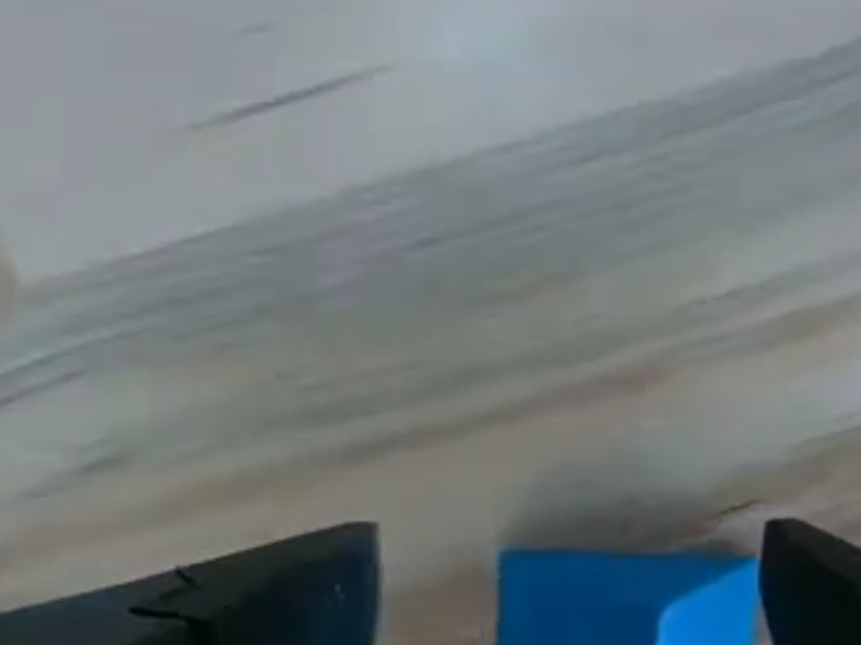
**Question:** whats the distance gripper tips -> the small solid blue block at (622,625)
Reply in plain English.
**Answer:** Straight-line range from the fingertips to the small solid blue block at (622,625): 14 millimeters.

